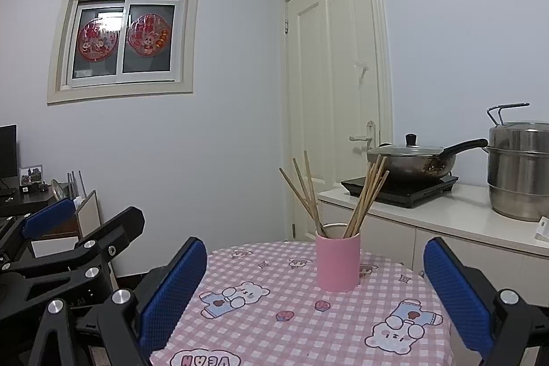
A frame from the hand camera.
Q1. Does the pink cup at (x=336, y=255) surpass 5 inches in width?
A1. No.

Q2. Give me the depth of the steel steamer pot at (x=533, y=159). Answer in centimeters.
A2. About 50.1 centimeters from the camera.

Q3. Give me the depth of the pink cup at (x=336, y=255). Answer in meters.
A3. It's roughly 0.444 meters from the lens.

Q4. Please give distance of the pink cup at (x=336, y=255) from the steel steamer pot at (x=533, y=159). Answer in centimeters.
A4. That's roughly 51.4 centimeters.

